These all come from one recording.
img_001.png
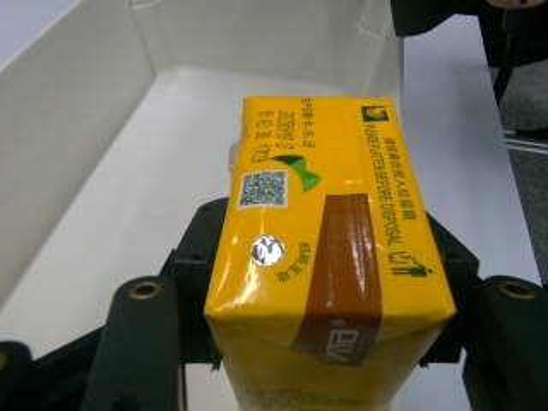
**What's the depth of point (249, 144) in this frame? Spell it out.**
three inches

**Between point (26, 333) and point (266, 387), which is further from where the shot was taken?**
point (26, 333)

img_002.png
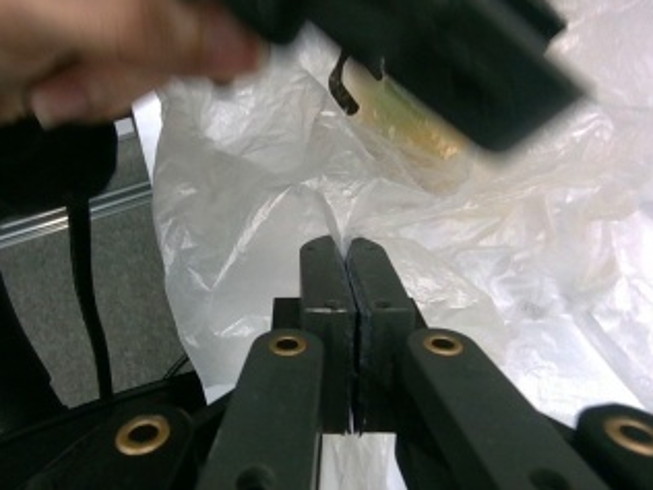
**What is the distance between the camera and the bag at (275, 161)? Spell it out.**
nine inches

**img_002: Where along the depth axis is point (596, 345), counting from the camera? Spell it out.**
eight inches

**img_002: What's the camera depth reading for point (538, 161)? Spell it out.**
ten inches

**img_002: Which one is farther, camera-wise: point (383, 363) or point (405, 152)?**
point (405, 152)

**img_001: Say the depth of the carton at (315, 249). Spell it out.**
three inches

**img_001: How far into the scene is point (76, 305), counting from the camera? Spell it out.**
seven inches

